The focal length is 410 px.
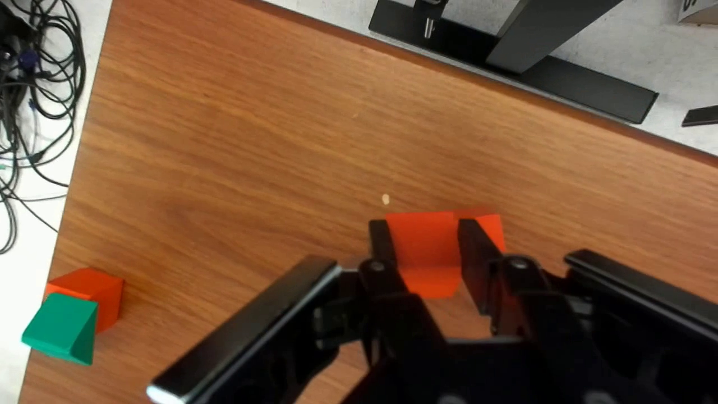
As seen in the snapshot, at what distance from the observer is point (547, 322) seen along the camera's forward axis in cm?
9.1

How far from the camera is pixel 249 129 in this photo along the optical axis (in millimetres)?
237

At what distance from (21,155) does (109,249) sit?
1.035 meters

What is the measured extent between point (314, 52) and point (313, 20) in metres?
0.021

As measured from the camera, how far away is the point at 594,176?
0.214m

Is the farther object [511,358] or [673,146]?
[673,146]

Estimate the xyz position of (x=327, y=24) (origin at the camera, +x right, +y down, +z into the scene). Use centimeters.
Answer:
(-1.8, -10.2, 23.4)

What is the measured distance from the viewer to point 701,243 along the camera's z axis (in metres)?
0.210

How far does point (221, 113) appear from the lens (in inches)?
9.39

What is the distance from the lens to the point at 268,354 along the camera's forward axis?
0.308ft

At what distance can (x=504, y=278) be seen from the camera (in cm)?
11.8

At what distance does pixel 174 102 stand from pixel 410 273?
0.572ft

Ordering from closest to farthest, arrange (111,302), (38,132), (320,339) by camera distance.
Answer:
(320,339)
(111,302)
(38,132)

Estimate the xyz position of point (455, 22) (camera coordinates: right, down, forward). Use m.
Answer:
(0.225, -0.425, 0.966)

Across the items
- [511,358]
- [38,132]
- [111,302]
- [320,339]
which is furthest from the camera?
[38,132]

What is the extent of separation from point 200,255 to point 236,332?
168 mm

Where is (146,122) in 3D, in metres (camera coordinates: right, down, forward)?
(-0.126, -0.048, 0.245)

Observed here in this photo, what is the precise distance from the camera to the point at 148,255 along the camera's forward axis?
252mm

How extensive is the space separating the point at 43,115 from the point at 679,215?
4.052ft

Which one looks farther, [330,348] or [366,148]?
[366,148]

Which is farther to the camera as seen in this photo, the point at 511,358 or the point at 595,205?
the point at 595,205

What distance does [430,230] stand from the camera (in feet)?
0.568

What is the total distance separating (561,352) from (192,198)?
0.218 m
